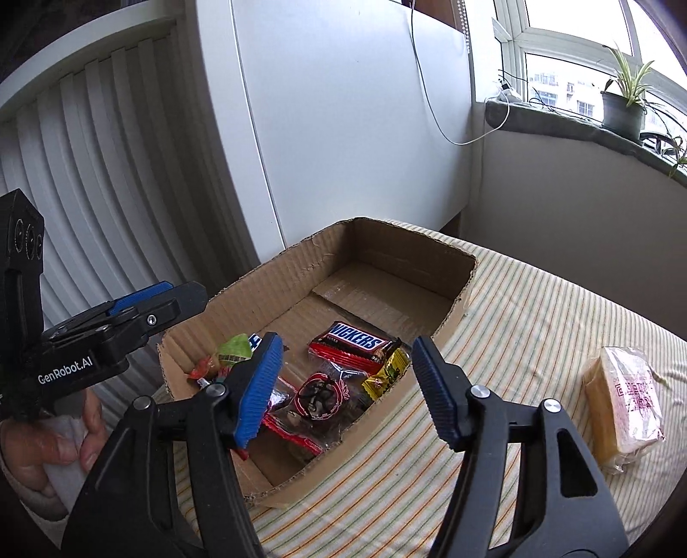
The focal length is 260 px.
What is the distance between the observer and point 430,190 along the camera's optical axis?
52.7 cm

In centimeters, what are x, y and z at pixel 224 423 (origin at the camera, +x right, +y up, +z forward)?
(-3.5, -4.5, 6.2)

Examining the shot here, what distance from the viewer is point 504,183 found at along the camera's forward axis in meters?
0.60

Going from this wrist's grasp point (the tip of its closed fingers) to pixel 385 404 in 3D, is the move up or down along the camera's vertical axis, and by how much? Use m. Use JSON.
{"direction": "down", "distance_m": 0.046}

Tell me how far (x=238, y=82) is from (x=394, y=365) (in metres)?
0.28

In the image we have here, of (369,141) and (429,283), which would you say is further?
(369,141)

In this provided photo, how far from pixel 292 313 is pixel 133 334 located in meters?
0.20

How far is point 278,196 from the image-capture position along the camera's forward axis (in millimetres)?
278

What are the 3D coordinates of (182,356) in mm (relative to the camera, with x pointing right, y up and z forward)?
(-151, -80, 204)

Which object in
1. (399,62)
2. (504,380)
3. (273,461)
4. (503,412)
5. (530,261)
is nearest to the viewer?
(503,412)

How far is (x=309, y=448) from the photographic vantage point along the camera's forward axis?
148mm

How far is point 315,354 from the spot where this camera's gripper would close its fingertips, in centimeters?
7.1

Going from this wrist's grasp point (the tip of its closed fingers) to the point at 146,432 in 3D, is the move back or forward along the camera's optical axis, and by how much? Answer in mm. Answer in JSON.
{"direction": "back", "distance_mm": 81}

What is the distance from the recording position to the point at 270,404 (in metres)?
0.17

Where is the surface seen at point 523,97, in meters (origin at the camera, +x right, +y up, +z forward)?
(0.853, 0.828, 0.835)

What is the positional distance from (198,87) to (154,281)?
0.28 m

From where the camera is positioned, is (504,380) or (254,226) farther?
(254,226)

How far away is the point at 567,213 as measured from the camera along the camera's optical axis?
0.49m

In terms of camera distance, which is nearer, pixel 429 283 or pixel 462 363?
pixel 462 363

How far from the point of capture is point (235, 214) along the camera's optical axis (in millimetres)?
267

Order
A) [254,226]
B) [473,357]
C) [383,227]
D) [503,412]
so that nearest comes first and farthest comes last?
1. [503,412]
2. [473,357]
3. [254,226]
4. [383,227]

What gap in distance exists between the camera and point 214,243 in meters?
0.36

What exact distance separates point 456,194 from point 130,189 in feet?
2.30

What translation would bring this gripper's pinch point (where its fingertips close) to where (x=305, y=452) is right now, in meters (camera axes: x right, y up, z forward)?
(-0.028, -0.090, 0.022)

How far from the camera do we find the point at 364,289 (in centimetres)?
29.1

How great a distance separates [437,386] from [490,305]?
0.691 feet

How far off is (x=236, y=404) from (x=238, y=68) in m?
0.26
